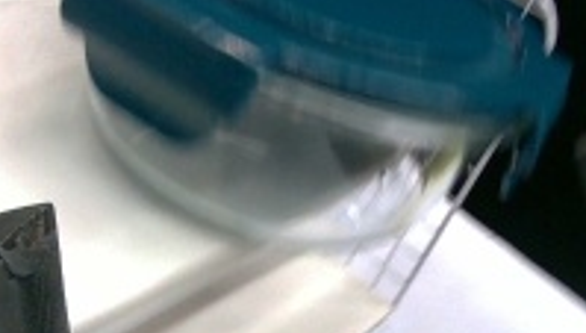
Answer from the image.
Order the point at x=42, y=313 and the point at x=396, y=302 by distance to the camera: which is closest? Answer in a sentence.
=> Comparing the point at x=42, y=313 and the point at x=396, y=302, the smaller distance from the camera belongs to the point at x=42, y=313.
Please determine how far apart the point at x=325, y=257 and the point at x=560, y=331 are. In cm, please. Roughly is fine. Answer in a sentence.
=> The segment joining the point at x=325, y=257 and the point at x=560, y=331 has a length of 21 cm.
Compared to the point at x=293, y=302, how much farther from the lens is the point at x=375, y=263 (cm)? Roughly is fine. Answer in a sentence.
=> Relative to the point at x=293, y=302, the point at x=375, y=263 is further back by 7 cm.
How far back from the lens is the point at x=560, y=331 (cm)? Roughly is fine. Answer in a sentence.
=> The camera sees the point at x=560, y=331 at a depth of 51 cm.
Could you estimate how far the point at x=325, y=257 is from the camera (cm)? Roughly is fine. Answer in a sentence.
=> The camera is separated from the point at x=325, y=257 by 47 cm.
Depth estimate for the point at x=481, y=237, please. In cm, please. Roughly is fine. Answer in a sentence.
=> The point at x=481, y=237 appears at a camera distance of 58 cm.
